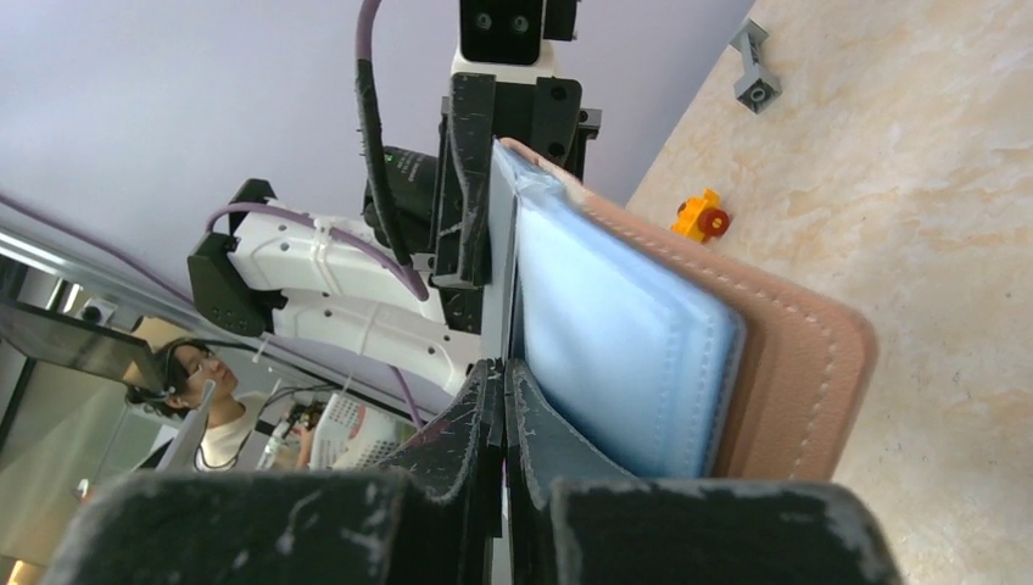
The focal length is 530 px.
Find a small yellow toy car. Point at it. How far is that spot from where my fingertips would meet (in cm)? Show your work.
Where the fingertips would meet: at (502, 369), depth ≈ 14.9 cm
Small yellow toy car: at (704, 219), depth ≈ 51.5 cm
Ahead = object depth - fingertip depth = 51.5 - 14.9 = 36.6 cm
Right of the fingertips ≈ 18.8 cm
Down from the fingertips ≈ -9.5 cm
Straight-line distance = sqrt(ahead^2 + right^2 + down^2) = sqrt(36.6^2 + 18.8^2 + (-9.5)^2) = 42.2 cm
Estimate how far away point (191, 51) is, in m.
0.66
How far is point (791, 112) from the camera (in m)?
0.51
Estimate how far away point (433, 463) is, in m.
0.08
